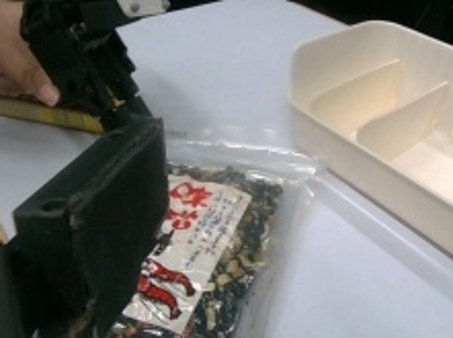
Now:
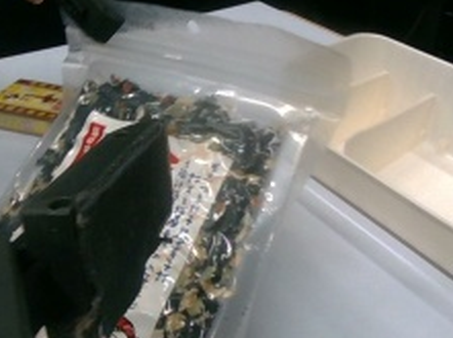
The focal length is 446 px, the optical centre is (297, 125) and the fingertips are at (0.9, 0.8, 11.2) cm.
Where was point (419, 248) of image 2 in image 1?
[434, 239]
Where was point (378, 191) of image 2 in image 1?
[391, 179]
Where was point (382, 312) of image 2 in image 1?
[397, 304]
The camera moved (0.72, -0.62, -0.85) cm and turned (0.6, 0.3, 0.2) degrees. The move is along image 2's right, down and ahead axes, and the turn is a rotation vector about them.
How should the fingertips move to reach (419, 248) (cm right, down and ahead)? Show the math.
Same point in image 1: (434, 239)
Lens distortion: small
Corrected for the turn = (434, 239) rotated by (-0.6, -0.3, -0.2) degrees = (432, 243)
Shift in x = 432 − 419 = 13 px
Pixels from centre = 432 − 297 = 135 px
Depth = (focal length × move right − pixels from centre × move ahead) / shift = (446 × 0.72 − 135 × (-0.85)) / 13 = (321.12 − (-114.75)) / 13 = 435.87 / 13 = 33.5 cm
Right of the camera = (x − centre x) × depth / focal length = (419 − 297) × 33.5 / 446 = 9.2 cm
Down from the camera = (y − centre y) × depth / focal length = (248 − 125) × 33.5 / 446 = 9.2 cm
Offset = (right, down, depth) − fingertips = (9.2, 9.2, 33.5) − (0.9, 0.8, 11.2) = (8.3, 8.4, 22.3) cm
If I closed now, would that point be between the fingertips? no
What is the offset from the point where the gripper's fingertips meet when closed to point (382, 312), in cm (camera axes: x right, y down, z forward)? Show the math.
Same point in image 1: (397, 304)
Lens distortion: small
Corrected for the turn = (397, 304) rotated by (-0.6, -0.3, -0.2) degrees = (396, 309)
Shift in x = 396 − 382 = 14 px
Pixels from centre = 396 − 297 = 99 px
Depth = (focal length × move right − pixels from centre × move ahead) / shift = (446 × 0.72 − 99 × (-0.85)) / 14 = (321.12 − (-84.15)) / 14 = 405.27 / 14 = 28.9 cm
Right of the camera = (x − centre x) × depth / focal length = (382 − 297) × 28.9 / 446 = 5.5 cm
Down from the camera = (y − centre y) × depth / focal length = (312 − 125) × 28.9 / 446 = 12.1 cm
Offset = (right, down, depth) − fingertips = (5.5, 12.1, 28.9) − (0.9, 0.8, 11.2) = (4.6, 11.3, 17.7) cm
If I closed now, would that point be between the fingertips? no
